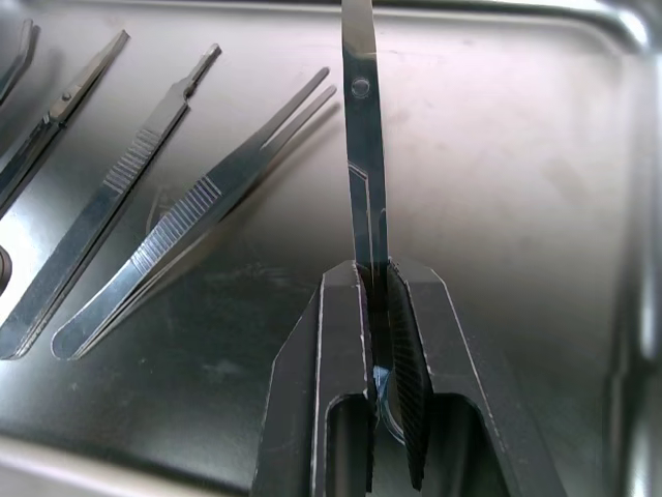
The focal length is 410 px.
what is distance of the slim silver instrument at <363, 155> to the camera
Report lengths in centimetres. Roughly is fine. ~10 cm.
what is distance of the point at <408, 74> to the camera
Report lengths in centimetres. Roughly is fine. ~14 cm.
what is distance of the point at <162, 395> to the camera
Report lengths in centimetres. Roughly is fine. ~12 cm.
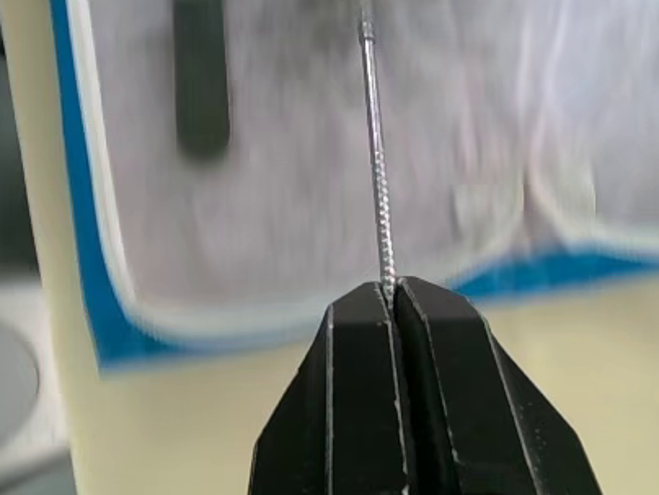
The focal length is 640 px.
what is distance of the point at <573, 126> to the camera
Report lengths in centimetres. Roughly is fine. ~13 cm.
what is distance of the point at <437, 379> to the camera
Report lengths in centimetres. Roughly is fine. ~7 cm.
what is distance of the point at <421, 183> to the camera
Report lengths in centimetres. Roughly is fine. ~13 cm.
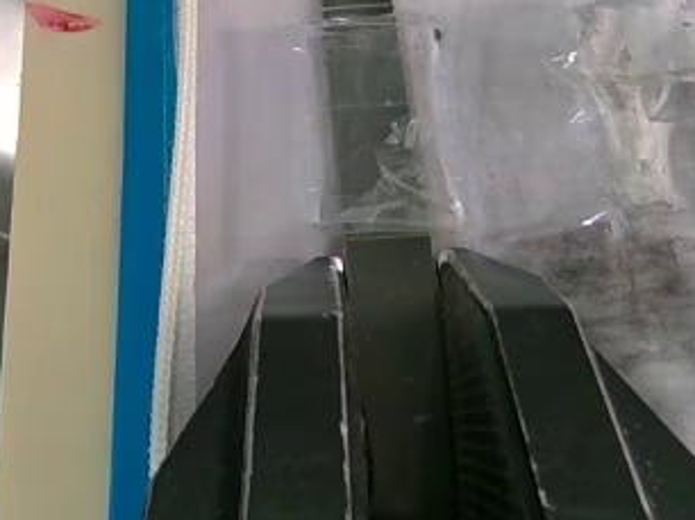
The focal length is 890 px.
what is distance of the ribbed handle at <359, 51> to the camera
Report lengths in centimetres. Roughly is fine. ~11 cm.
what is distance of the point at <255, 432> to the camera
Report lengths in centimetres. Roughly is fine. ~7 cm.
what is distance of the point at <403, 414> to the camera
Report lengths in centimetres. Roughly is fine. ~9 cm.
